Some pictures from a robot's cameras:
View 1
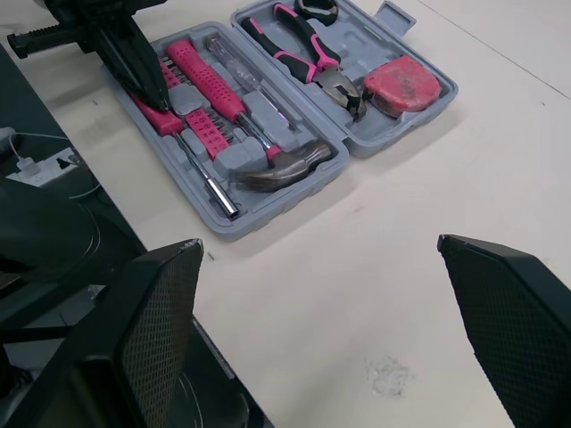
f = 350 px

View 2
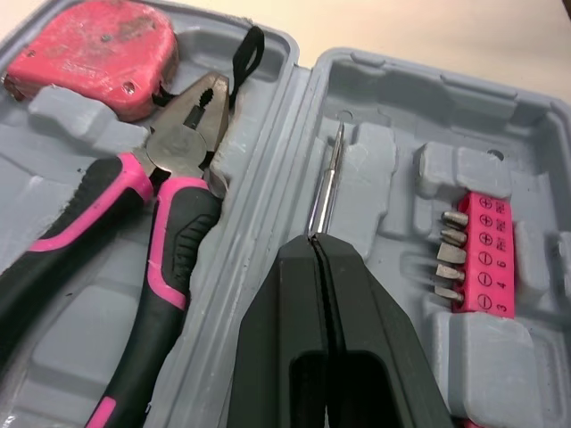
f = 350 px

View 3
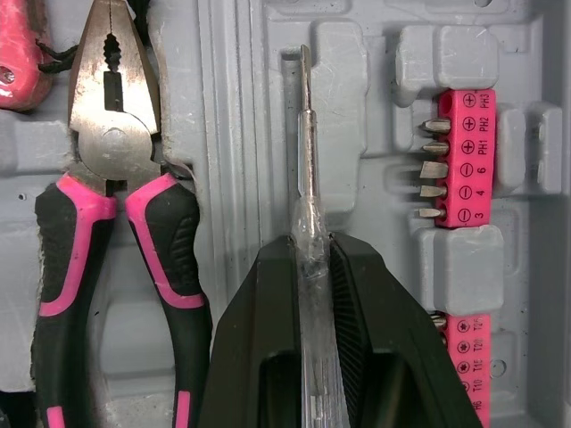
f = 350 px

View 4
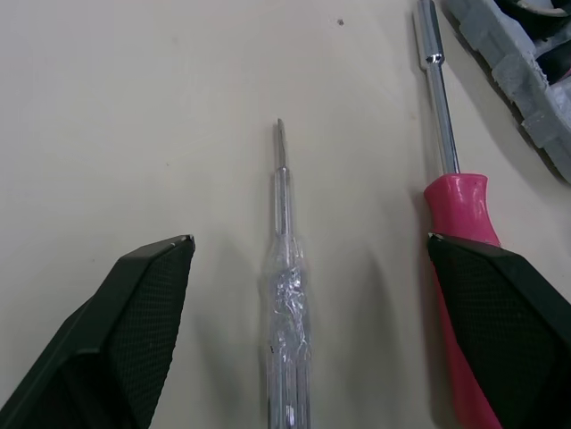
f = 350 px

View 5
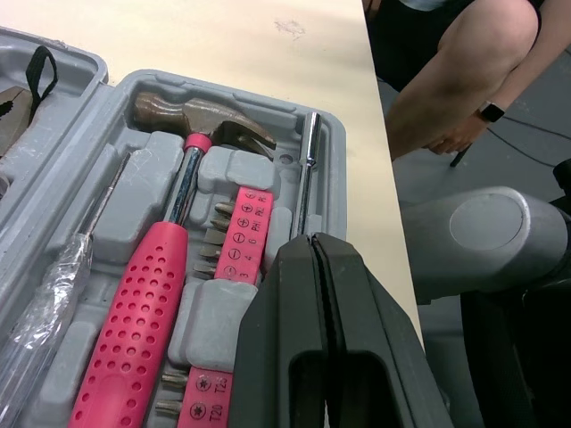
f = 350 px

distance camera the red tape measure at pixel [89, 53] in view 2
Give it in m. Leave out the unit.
0.150
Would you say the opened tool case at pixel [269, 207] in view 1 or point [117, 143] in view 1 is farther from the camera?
point [117, 143] in view 1
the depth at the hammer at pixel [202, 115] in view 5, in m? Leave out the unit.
0.174
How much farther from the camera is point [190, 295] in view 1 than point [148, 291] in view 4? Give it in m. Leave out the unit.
0.022
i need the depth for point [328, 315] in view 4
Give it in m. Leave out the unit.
0.122
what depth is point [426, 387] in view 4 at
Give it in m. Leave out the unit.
0.115
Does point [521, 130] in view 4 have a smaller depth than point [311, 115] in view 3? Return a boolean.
False
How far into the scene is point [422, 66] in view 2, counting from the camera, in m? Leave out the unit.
0.153
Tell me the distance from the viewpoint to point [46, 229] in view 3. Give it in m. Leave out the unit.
0.106
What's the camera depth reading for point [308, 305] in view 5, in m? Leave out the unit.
0.065
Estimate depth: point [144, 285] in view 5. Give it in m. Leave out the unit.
0.119
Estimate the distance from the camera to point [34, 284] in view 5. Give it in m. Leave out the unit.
0.119
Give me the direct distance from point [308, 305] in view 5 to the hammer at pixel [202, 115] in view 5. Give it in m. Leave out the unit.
0.135
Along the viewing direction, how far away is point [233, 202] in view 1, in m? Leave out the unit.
0.254
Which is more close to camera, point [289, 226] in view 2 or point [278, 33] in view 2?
point [289, 226] in view 2
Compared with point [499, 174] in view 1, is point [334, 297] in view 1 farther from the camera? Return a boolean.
False
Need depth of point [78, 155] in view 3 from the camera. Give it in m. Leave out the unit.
0.112
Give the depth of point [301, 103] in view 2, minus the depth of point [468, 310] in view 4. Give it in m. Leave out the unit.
0.064
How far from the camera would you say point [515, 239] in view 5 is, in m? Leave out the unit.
0.274
